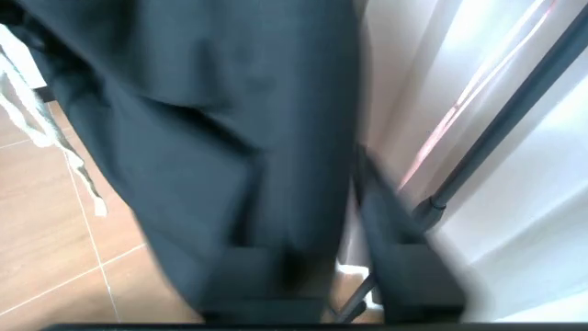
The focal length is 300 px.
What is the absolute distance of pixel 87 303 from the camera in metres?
1.028

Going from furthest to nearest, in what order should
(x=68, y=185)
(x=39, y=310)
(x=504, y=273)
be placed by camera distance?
(x=68, y=185)
(x=39, y=310)
(x=504, y=273)

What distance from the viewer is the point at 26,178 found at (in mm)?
1300

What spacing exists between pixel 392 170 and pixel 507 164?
0.285 m

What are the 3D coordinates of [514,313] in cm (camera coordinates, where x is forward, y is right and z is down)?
(64.4, 49.9, 32.4)

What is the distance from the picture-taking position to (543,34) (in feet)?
1.444

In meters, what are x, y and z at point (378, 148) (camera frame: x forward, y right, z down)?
(0.842, 0.253, -0.053)

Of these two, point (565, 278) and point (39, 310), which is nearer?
point (565, 278)

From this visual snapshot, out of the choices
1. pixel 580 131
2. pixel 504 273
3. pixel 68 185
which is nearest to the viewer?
pixel 580 131

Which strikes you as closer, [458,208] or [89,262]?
[458,208]

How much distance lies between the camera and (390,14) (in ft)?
2.082

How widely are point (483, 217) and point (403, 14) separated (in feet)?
1.524

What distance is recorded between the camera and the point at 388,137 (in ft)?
2.568

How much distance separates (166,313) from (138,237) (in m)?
0.332

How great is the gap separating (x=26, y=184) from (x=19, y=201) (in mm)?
91

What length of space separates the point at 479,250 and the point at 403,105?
0.386m

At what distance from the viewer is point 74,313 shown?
100.5 cm

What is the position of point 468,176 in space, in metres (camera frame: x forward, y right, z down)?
(0.360, 0.219, 0.012)

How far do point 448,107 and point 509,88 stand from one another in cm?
11.7

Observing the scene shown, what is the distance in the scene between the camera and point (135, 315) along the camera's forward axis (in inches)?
40.49

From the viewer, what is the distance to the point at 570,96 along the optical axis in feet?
1.384

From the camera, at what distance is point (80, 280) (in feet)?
3.507

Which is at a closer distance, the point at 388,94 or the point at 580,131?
the point at 580,131
